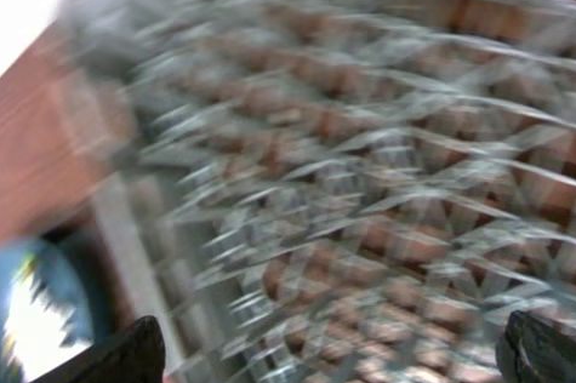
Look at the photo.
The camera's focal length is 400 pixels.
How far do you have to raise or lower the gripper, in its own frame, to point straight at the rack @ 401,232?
3.2 inches down

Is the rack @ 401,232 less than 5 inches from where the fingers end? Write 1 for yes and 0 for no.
0

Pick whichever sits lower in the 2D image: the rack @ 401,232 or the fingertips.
the fingertips

